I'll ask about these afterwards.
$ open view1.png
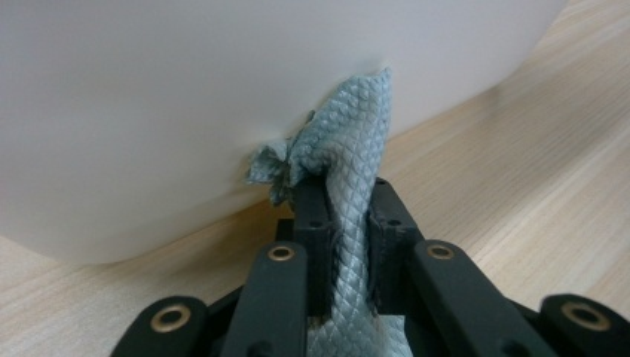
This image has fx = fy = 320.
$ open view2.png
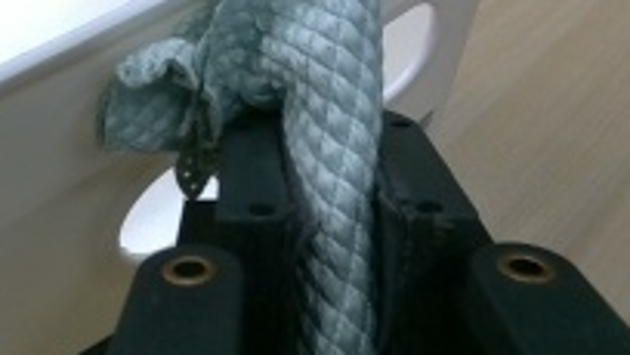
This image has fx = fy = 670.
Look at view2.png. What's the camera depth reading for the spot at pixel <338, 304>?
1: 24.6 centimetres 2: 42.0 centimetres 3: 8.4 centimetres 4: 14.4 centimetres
3
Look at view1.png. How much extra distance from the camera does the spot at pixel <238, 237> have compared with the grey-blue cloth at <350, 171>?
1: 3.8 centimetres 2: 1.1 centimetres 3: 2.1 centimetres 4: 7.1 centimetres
1
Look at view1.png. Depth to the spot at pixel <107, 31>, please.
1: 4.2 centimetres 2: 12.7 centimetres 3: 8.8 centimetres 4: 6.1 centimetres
4
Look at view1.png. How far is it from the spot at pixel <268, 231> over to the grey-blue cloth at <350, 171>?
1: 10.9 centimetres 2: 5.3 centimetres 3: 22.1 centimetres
2
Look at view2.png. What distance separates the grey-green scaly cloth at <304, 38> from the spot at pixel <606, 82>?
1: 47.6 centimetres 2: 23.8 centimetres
2
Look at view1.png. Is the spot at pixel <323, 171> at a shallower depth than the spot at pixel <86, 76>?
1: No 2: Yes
1
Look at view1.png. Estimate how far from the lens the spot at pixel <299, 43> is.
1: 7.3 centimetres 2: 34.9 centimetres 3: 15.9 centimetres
1
